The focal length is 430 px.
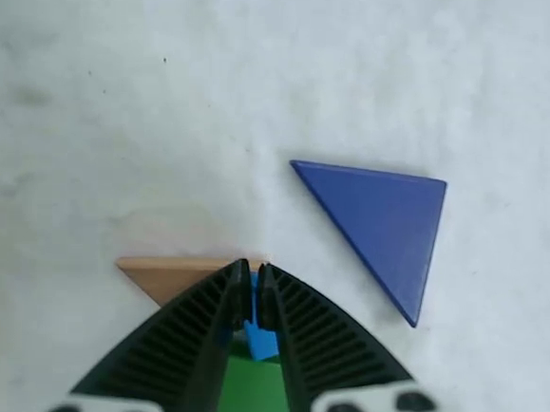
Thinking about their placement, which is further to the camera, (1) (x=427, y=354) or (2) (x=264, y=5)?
(1) (x=427, y=354)

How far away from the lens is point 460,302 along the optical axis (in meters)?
0.142

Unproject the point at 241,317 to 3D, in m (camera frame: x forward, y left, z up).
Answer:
(0.119, 0.009, -0.031)

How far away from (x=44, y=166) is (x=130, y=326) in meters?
0.058

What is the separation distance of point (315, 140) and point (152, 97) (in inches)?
1.98

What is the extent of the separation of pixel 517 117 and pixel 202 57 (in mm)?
95

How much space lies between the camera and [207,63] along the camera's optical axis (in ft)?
0.414

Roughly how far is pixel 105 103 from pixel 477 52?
0.361 ft

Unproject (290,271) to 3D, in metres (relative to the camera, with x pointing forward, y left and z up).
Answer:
(0.139, -0.005, -0.021)

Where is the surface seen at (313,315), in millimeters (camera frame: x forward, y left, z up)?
(105, -10, -27)

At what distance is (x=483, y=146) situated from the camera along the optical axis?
131 millimetres

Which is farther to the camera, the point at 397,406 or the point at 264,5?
the point at 264,5

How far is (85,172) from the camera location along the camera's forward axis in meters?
0.132

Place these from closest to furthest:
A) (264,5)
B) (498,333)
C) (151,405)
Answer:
(151,405) → (264,5) → (498,333)

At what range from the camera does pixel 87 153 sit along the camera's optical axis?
0.131 m

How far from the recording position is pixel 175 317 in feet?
0.337

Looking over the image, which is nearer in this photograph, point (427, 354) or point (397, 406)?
point (397, 406)

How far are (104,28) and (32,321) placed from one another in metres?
0.096

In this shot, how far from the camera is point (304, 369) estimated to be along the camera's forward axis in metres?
0.088

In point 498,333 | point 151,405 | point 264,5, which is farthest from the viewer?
point 498,333

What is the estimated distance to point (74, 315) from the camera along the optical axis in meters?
0.142

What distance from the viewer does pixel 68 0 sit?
12.2 cm

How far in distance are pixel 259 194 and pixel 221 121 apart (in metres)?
0.025
